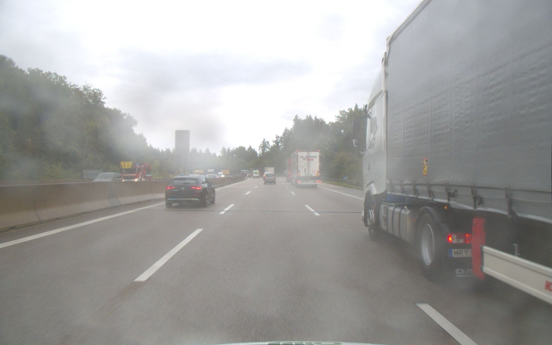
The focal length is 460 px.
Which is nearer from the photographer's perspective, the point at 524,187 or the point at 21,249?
the point at 524,187

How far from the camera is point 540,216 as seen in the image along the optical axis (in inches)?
154

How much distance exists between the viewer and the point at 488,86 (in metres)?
5.06

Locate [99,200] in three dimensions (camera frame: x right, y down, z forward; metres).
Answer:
(-6.71, 1.09, 17.20)

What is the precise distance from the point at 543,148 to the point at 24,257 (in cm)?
823

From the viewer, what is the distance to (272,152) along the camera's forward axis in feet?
166

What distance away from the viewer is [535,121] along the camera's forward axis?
11.8 feet

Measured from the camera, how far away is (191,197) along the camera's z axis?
18376mm

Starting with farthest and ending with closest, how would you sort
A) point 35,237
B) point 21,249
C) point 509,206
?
point 35,237
point 21,249
point 509,206

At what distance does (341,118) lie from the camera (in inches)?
1964

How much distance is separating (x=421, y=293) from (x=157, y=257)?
477 cm

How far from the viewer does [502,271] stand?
5.11 meters

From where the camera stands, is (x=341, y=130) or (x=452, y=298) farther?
(x=341, y=130)

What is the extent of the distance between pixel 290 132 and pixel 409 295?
4505 cm

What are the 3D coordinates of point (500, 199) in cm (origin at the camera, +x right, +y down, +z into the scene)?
(220, 29, 465)

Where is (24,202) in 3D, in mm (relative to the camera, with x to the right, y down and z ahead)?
(-6659, 807, 12057)

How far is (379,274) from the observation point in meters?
7.15

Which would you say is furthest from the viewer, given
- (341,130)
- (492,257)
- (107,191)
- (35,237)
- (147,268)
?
(341,130)

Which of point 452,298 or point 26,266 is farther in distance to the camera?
point 26,266

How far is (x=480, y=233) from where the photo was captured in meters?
5.35

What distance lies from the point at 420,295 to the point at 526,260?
1.32m

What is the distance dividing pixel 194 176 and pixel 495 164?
48.6 feet

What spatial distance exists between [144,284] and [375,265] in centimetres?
374
